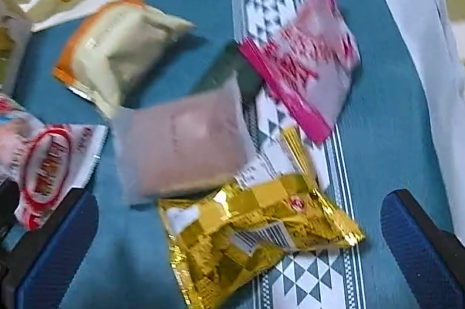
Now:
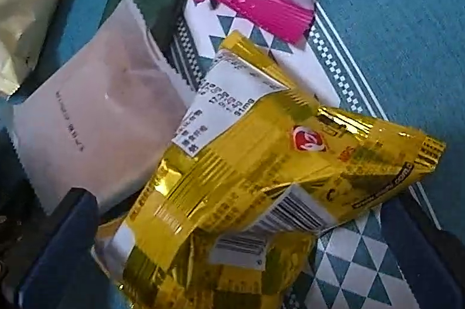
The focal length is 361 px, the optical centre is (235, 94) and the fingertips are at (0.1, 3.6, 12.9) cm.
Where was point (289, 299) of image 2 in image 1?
[263, 281]
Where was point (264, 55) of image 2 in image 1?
[300, 147]
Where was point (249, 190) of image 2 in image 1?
[260, 215]
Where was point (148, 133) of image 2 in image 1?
[222, 163]
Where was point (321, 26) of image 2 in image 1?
[334, 140]
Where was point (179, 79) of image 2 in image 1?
[249, 140]
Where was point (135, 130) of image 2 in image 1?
[216, 159]
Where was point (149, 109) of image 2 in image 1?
[228, 151]
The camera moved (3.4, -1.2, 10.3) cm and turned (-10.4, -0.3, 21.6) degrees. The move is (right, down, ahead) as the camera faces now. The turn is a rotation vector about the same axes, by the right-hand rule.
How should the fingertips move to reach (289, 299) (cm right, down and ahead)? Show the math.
In image 1: (263, 281)
Lens distortion: significant, but it mostly cancels in the depth
With the camera's turn undone = (263, 281) rotated by (10.4, 0.3, -21.6) degrees = (314, 184)
Parallax in y = 184 - 299 = -115 px
Pixels from centre = 184 - 94 = 90 px
Depth = (focal length * move down - pixels from centre * move ahead) / parallax = (361 * (-1.2) - 90 * 10.3) / (-115) = (-433.2 - 927) / (-115) = -1360.2 / (-115) = 11.8 cm
Right of the camera ~ 2.0 cm
Down from the camera ~ 7.7 cm
From the fingertips = (right, down, depth) - fingertips = (2.0, 7.7, 11.8) - (0.1, 3.6, 12.9) = (1.9, 4.1, -1.1) cm
Between the fingers? no
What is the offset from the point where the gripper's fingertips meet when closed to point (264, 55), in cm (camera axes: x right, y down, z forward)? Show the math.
In image 1: (300, 147)
Lens distortion: small
With the camera's turn undone = (300, 147) rotated by (10.4, 0.3, -21.6) degrees = (304, 55)
Parallax in x = 304 - 264 = 40 px
Pixels from centre = 304 - 235 = 69 px
Depth = (focal length * move right - pixels from centre * move ahead) / parallax = (361 * 3.4 - 69 * 10.3) / 40 = (1227.4 - 710.7) / 40 = 516.7 / 40 = 12.9 cm
Right of the camera = (x - centre x) * depth / focal length = (264 - 235) * 12.9 / 361 = 1.0 cm
Down from the camera = (y - centre y) * depth / focal length = (55 - 94) * 12.9 / 361 = -1.4 cm
From the fingertips = (right, down, depth) - fingertips = (1.0, -1.4, 12.9) - (0.1, 3.6, 12.9) = (0.9, -5.0, 0.0) cm
Between the fingers? no
